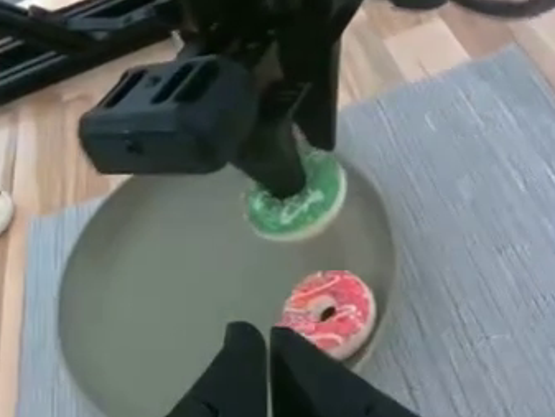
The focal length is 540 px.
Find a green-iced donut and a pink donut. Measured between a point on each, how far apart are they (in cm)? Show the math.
Green-iced donut: pixel (290, 218), depth ≈ 23.8 cm
Pink donut: pixel (331, 310), depth ≈ 26.3 cm
Gap in the image plane ≈ 5.0 cm
Depth gap = 26.3 - 23.8 = 2.5 cm
Total distance = √(gap in the image plane² + depth gap²) = √(5.0² + 2.5²) = 5.6 cm
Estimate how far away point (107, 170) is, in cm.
17.6
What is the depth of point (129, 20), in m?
0.471
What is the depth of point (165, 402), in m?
0.280
